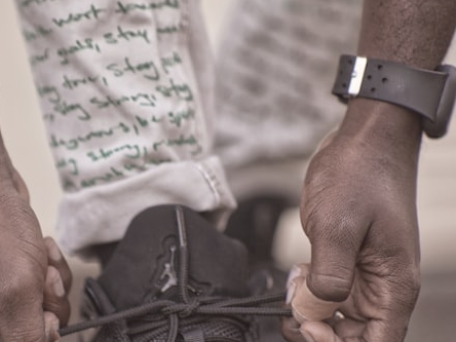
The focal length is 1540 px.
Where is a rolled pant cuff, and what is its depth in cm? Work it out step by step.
Pixel: (137, 197)
Endpoints: (57, 228), (225, 179)
Size in the image = sqrt((225 - 57)^2 + (228 - 179)^2) = 175 px
True size: about 10.1 cm
Depth = focal length * true size / size in the image = 1540 * 10.1 / 175 = 88.9 cm
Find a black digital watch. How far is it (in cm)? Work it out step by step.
Pixel: (402, 88)
Endpoints: (337, 71), (454, 103)
Size in the image = sqrt((454 - 337)^2 + (103 - 71)^2) = 121 px
True size: about 6.5 cm
Depth = focal length * true size / size in the image = 1540 * 6.5 / 121 = 82.7 cm
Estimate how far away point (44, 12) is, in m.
0.880
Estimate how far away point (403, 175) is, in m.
0.821
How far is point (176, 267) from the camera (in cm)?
85.3
